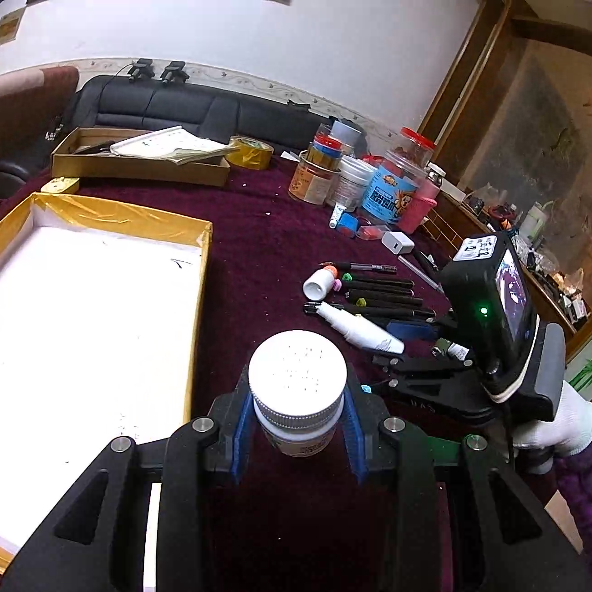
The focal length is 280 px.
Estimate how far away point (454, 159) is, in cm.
132.9
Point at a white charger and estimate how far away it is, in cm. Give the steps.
Position in the image: (398, 243)
Edges: (385, 231), (408, 252)
Apparent size = √((408 - 385)² + (252 - 231)²) = 31 px
True size ≈ 6.1 cm
Depth = focal length × true size / apparent size = 280 × 6.1 / 31 = 55.1 cm
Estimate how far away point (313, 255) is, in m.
0.392
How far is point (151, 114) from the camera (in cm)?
107.3
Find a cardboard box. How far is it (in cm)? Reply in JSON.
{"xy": [214, 171], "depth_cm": 40.7}
